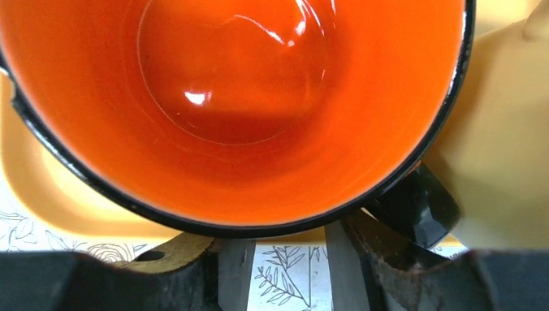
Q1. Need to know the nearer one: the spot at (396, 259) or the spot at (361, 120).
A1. spot at (396, 259)

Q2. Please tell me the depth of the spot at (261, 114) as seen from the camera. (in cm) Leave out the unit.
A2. 12.8

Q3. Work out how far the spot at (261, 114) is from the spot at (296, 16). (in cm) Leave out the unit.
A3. 3.7

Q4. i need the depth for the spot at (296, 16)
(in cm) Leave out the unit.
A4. 12.4

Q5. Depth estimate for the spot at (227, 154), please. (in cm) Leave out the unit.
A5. 11.6

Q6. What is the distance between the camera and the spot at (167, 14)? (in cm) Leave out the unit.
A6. 12.0

